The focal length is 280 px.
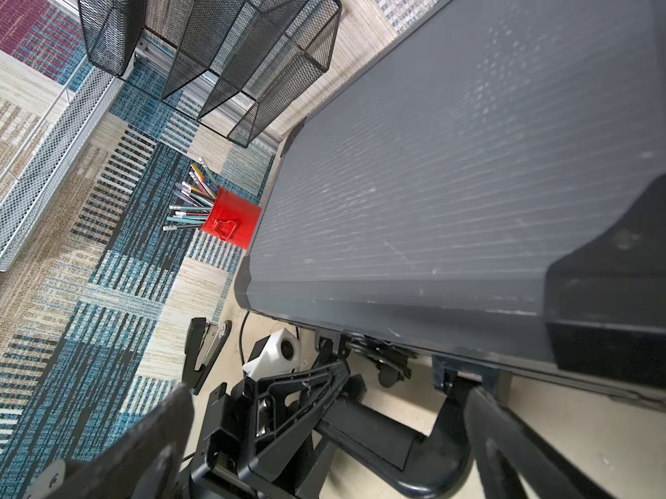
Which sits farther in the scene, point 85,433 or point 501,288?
point 85,433

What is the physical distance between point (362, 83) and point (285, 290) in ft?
0.580

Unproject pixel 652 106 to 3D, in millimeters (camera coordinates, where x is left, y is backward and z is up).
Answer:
(-93, -82, 39)

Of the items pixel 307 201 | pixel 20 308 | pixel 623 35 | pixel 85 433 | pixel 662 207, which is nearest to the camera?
pixel 662 207

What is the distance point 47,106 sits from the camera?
21.12 inches

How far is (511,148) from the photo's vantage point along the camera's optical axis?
11.1 cm

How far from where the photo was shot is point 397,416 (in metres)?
0.218

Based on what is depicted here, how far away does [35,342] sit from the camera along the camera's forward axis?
0.510 meters

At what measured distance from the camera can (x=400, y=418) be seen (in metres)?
0.216

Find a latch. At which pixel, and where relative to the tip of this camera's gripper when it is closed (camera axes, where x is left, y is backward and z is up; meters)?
[386, 366], offset (-0.040, -0.115, -0.032)

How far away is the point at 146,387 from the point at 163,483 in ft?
2.216

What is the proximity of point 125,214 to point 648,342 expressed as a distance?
0.754 m

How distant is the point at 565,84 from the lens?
10.4 centimetres

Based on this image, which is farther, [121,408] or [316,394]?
[121,408]

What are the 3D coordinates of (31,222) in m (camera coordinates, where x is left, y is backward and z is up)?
(0.522, -0.482, 0.044)

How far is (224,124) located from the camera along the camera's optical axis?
73.7cm

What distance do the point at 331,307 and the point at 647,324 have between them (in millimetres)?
128

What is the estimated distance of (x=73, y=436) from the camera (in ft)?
1.757
